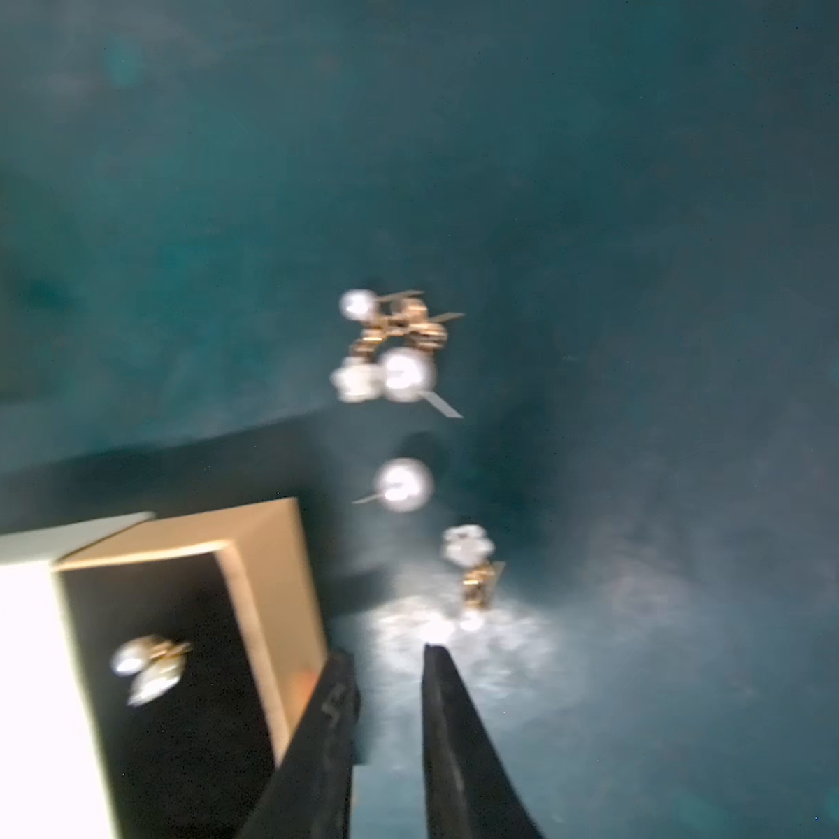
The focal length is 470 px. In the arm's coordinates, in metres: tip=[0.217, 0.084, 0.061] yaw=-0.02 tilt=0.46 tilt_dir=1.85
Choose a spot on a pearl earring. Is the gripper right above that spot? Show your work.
Pearl earring: at (405, 484)
Going straight down, the gripper lands at: (397, 576)
Gap right in the image ≈ 0.002 m
Gap up in the image ≈ 0.029 m
Image right, in the arm's axes = (cos(yaw), sin(yaw)) = (cos(-0.02), sin(-0.02)) = (1.000, -0.020)
Image up, in the arm's axes = (-sin(yaw), cos(yaw)) = (0.020, 1.000)
Move = gap right · image right + gap up · image up = 0.002 · (1.000, -0.020) + 0.029 · (0.020, 1.000) = (0.003, 0.029) m
Goal = tip + move = (0.217, 0.084) + (0.003, 0.029) = (0.220, 0.113) m
Distance to move = √(0.003² + 0.029²) = 0.029 m
Lined up (within 0.02 m)? 0.029 ≥ 0.02, so no
